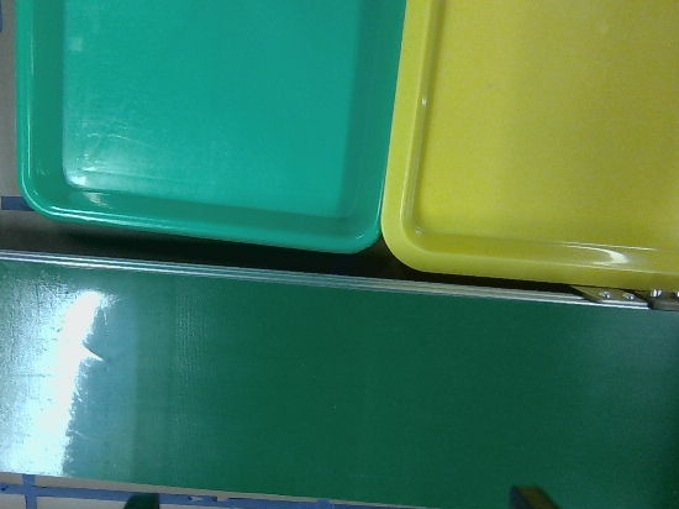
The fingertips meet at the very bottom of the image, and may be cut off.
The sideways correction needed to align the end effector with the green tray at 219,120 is 6 cm to the left.
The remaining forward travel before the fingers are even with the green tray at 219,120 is 25 cm.
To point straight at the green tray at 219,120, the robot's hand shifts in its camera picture up.
